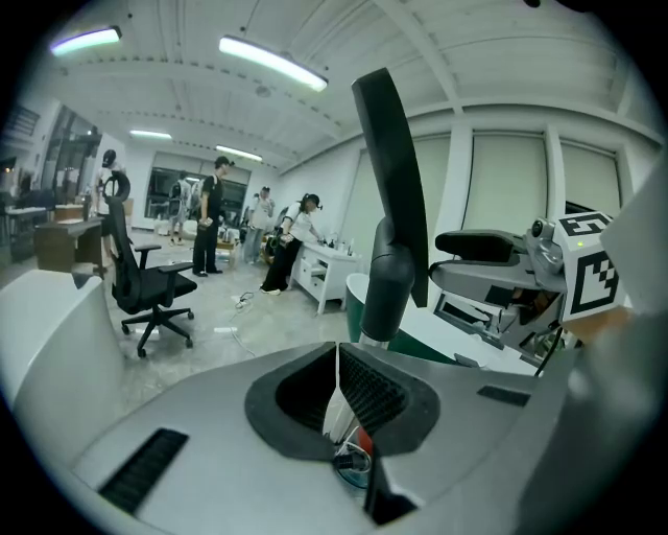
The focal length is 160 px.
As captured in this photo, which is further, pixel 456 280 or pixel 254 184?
pixel 254 184

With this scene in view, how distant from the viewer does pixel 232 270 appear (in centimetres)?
247.2

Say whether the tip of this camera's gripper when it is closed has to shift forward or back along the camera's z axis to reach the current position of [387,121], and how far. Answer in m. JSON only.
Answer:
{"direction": "back", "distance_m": 0.038}

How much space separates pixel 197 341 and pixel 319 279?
1403mm

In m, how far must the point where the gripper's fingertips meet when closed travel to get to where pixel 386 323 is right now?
0.040

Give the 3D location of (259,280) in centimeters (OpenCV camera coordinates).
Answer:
(-123.5, 25.3, 237.5)

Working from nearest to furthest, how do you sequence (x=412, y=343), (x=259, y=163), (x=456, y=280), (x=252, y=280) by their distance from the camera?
(x=456, y=280)
(x=412, y=343)
(x=252, y=280)
(x=259, y=163)

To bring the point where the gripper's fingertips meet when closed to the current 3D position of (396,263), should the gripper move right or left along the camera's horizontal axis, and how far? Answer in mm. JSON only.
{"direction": "right", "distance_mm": 40}

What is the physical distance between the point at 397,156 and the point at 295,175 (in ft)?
15.645

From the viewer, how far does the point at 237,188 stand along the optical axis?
421.0 centimetres

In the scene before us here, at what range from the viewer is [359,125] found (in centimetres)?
202.2

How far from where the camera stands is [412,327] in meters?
0.977

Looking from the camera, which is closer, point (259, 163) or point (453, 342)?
point (453, 342)

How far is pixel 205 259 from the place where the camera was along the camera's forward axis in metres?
1.979

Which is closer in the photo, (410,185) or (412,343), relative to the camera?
(410,185)

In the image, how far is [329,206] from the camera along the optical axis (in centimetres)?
273.5

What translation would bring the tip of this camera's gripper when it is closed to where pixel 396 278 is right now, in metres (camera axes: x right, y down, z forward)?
(0.039, -0.043, 0.011)

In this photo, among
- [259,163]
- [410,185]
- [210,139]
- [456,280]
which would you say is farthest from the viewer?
[259,163]

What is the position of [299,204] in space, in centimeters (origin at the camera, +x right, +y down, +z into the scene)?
(-50.7, -82.0, 202.8)

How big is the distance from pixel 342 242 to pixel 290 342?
147.2 cm

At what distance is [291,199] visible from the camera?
4.023 metres

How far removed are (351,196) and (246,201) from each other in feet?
12.292

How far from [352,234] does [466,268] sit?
2.395 meters

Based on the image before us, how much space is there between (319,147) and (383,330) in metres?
3.815

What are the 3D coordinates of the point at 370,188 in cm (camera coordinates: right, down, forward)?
(51.1, -116.5, 224.9)

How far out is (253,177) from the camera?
14.070ft

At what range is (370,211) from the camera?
2.228m
